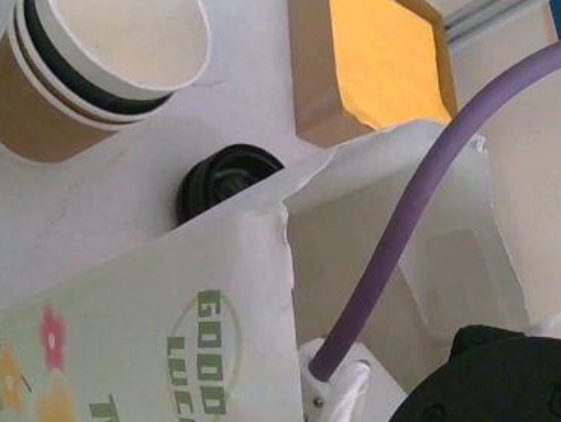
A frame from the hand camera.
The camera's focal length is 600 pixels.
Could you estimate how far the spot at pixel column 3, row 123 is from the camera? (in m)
0.341 metres
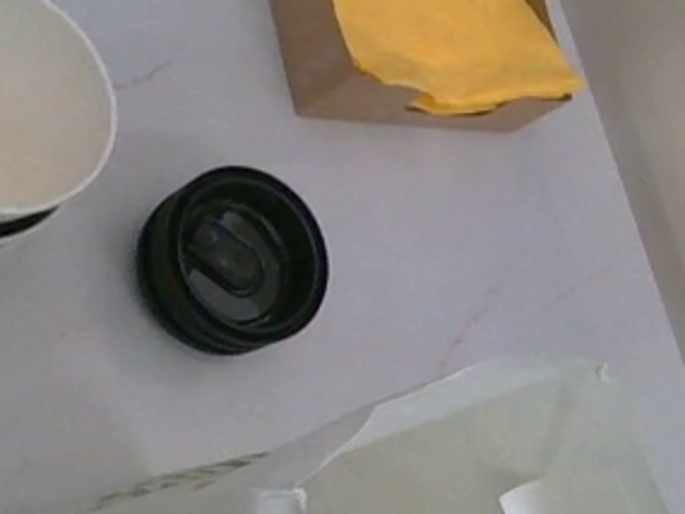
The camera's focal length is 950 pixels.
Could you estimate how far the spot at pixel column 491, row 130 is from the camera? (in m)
0.692 metres
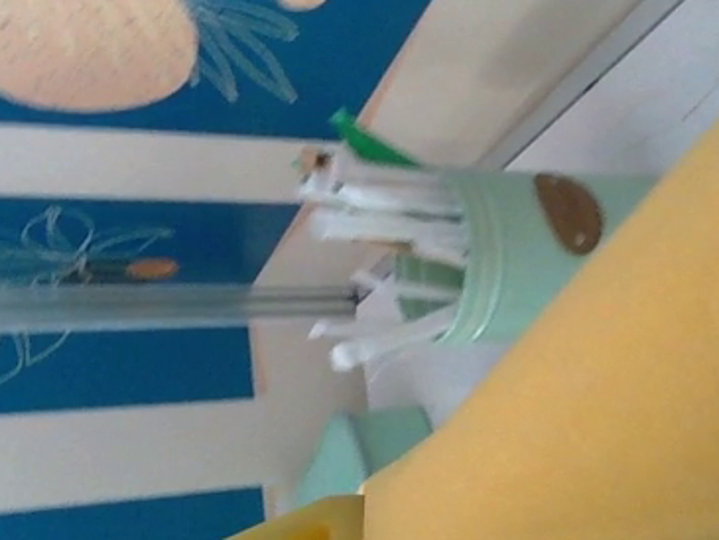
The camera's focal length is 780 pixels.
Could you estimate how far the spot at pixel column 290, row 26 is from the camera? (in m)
0.522 metres
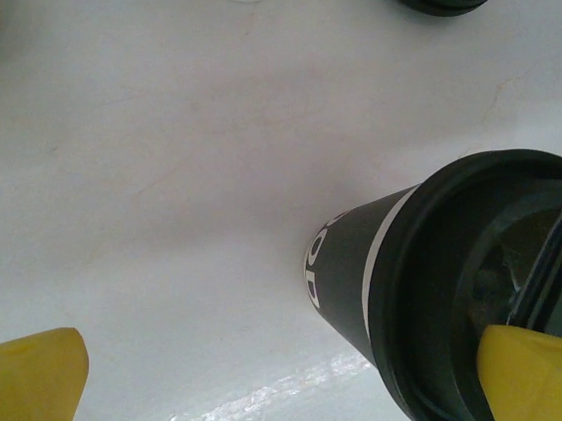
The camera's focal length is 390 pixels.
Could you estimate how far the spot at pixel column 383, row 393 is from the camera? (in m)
0.221 metres
